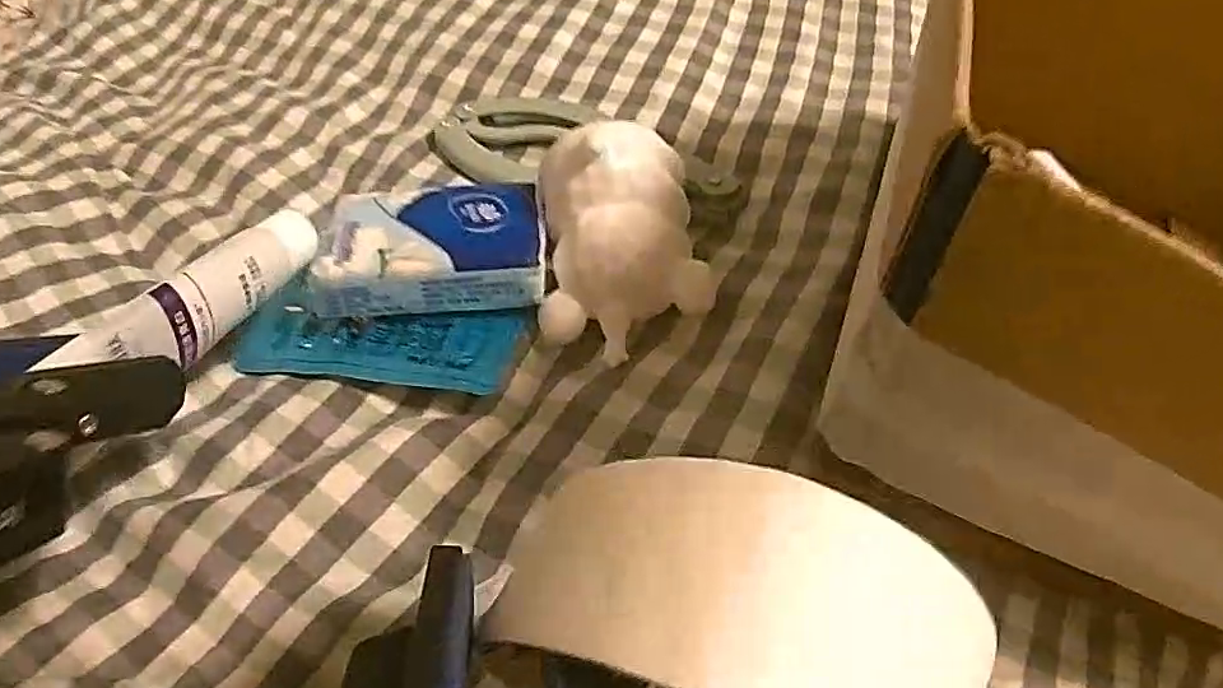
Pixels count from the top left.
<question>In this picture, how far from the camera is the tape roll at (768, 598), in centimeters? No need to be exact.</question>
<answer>Looks like 9 cm.</answer>
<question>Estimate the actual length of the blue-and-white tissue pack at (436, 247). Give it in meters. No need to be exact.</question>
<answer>I'd say 0.07 m.</answer>
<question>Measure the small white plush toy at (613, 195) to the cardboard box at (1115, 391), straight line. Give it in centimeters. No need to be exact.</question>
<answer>It comes to 16 cm.</answer>
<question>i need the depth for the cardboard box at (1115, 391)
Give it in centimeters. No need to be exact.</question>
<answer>Roughly 11 cm from the viewpoint.</answer>
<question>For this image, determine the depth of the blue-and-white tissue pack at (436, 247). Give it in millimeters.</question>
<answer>Looks like 241 mm.</answer>
